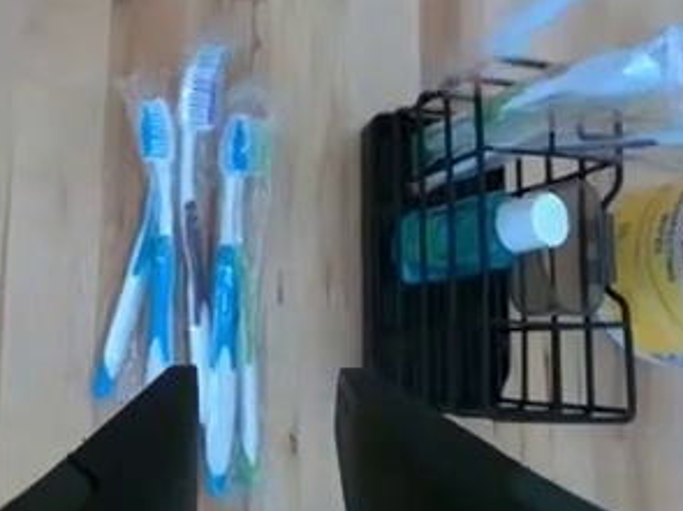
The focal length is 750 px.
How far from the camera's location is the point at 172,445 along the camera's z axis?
0.076 m

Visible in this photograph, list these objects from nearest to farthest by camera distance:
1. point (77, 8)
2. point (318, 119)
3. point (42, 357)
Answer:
point (42, 357) < point (77, 8) < point (318, 119)

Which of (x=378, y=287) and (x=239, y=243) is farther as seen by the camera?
(x=378, y=287)

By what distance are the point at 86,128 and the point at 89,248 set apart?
0.060 m

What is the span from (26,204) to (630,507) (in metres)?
0.375

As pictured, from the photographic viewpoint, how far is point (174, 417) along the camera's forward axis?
8.4 centimetres

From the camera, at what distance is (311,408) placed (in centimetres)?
38.8

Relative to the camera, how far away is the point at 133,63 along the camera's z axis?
1.211 feet

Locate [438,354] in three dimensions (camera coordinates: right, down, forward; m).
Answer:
(0.048, 0.051, 0.402)

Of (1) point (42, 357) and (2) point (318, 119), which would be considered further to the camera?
(2) point (318, 119)

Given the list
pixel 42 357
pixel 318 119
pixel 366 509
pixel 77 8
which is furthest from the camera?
pixel 318 119

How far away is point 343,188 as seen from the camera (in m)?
0.411

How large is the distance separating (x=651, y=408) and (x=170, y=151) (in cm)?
32.1

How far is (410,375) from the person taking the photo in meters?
0.395

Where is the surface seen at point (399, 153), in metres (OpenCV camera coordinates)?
(0.028, -0.052, 0.400)

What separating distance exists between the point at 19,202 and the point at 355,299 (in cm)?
17.9

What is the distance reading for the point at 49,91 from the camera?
349 mm

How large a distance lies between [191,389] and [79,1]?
0.324 m

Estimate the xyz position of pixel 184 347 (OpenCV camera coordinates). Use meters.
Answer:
(-0.075, 0.044, 0.348)

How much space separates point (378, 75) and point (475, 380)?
0.174 metres

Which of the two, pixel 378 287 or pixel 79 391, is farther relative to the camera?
pixel 378 287

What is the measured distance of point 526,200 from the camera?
33.6cm

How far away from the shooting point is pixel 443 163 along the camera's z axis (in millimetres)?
354
